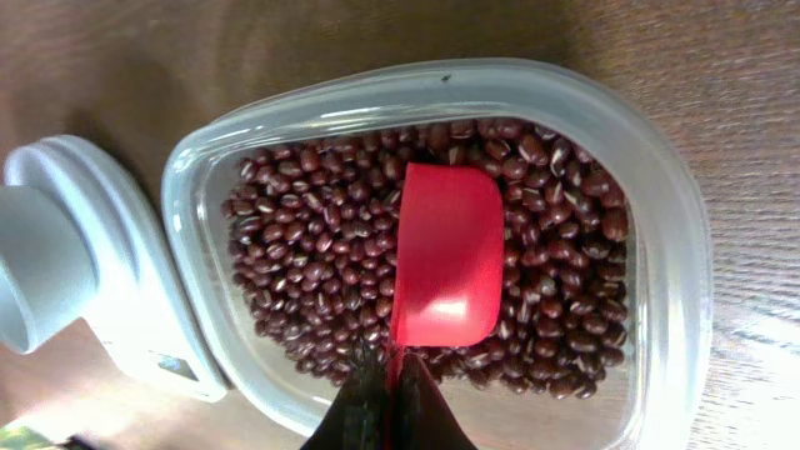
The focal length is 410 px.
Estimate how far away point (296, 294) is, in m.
0.151
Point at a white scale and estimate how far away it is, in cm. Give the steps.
Pixel: (138, 314)
Edges: (46, 139), (197, 397)
Apparent size = sqrt((197 - 46)**2 + (397 - 139)**2) = 299 px
Physical size ~ 22.1 cm
Distance from the camera = focal length * physical size / apparent size = 410 * 22.1 / 299 = 30.3 cm
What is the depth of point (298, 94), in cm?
11.0
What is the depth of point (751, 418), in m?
0.143
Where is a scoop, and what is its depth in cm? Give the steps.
Pixel: (448, 280)
Edges: (397, 276), (500, 285)
Apparent size = sqrt((500 - 397)**2 + (285 - 276)**2) = 103 px
Physical size ~ 2.8 cm
Distance from the camera = focal length * physical size / apparent size = 410 * 2.8 / 103 = 11.1 cm
